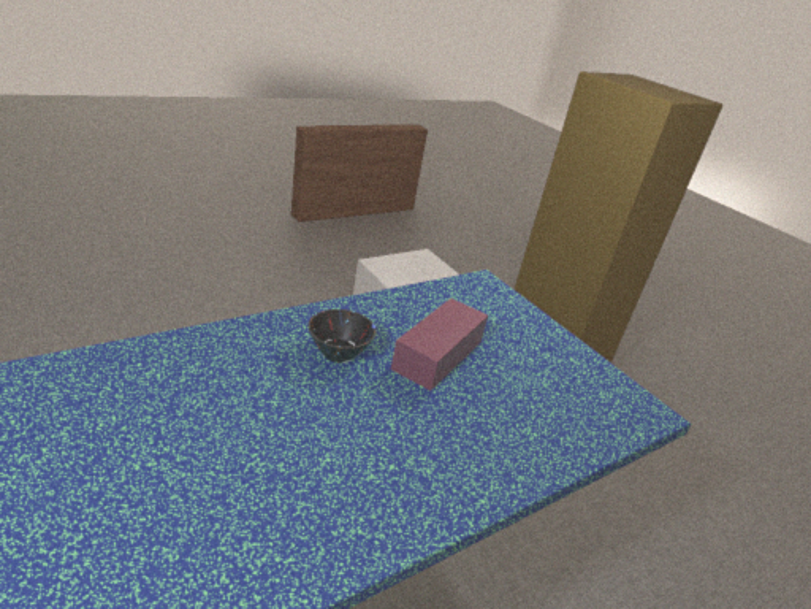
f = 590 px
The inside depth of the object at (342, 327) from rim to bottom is 5.0 cm.
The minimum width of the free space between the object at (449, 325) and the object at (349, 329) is 4.1 cm.
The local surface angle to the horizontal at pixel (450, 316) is 0°.
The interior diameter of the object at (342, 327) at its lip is 11.6 cm.
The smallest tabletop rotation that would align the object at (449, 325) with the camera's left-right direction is 58°.
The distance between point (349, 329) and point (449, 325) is 19.1 cm.
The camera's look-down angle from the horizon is 31°.
